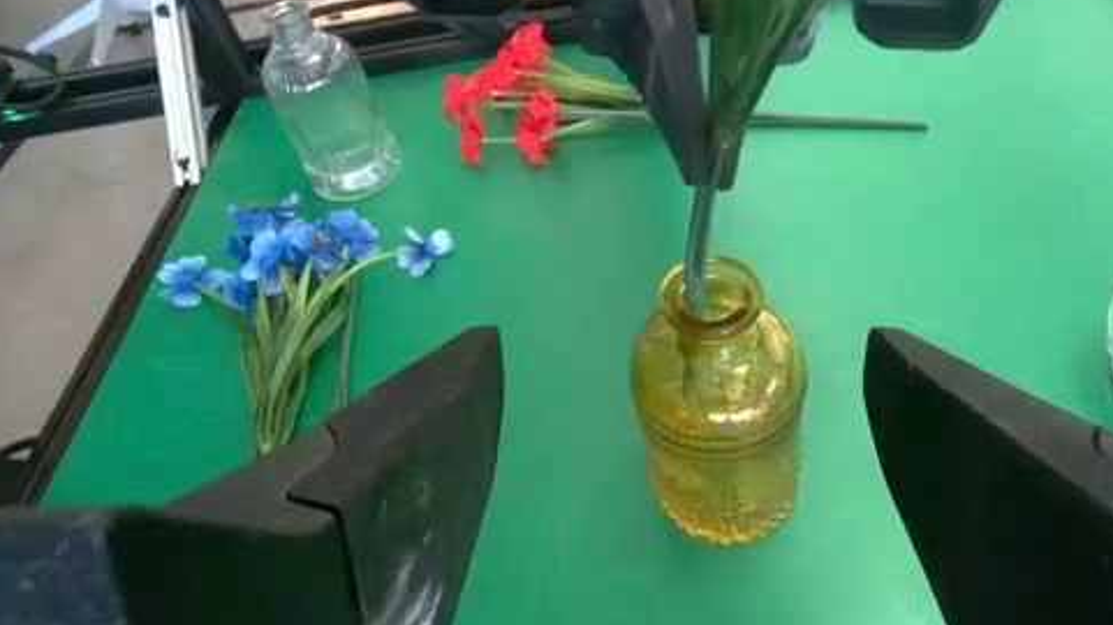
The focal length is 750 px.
Operator: how wide is the amber vase at <718, 383>, more than 8.2cm? (yes/no)
Robot: No
